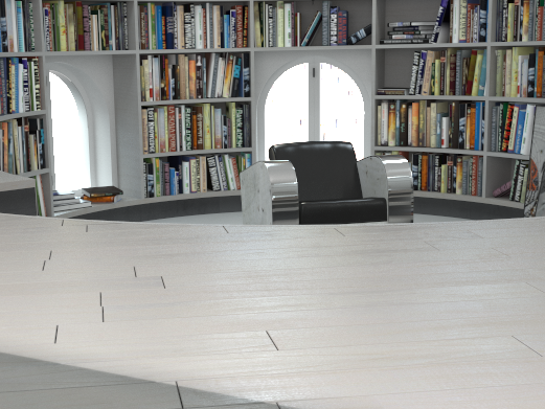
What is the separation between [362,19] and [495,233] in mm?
4827

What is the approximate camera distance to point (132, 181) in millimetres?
7065

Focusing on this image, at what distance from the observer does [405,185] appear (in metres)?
5.19

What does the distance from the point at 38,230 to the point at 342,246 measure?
1.02m

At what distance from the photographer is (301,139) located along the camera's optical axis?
3263 cm

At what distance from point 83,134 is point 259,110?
10151 millimetres

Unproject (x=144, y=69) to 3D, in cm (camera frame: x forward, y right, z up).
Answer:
(691, -95, 100)

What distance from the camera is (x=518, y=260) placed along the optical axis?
2.51 metres

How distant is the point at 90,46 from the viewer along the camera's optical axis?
663cm

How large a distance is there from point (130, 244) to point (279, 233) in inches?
18.6

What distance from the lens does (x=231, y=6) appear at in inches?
290

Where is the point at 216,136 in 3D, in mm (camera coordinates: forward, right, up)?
(7276, -445, 532)

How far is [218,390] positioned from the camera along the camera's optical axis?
1.56m

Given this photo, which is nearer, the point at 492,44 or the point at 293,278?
the point at 293,278

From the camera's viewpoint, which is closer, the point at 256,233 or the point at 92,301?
the point at 92,301

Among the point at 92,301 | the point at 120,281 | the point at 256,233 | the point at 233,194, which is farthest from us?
the point at 233,194

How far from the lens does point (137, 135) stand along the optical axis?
22.7ft

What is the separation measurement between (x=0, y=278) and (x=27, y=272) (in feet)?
0.28

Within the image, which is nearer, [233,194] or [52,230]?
[52,230]

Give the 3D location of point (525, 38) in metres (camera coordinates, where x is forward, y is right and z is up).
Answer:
(6.49, 1.72, 1.13)

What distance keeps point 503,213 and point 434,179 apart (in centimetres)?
66

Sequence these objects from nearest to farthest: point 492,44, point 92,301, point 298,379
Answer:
point 298,379 < point 92,301 < point 492,44

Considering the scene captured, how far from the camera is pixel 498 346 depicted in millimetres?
1793
